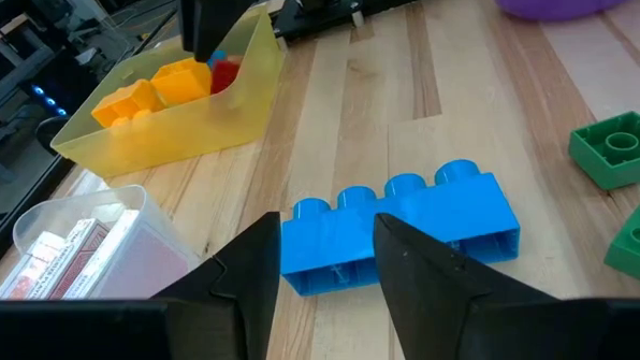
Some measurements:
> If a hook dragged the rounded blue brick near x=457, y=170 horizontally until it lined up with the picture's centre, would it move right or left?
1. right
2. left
2
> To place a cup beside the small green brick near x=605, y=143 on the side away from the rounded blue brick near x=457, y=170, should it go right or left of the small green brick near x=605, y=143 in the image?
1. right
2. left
1
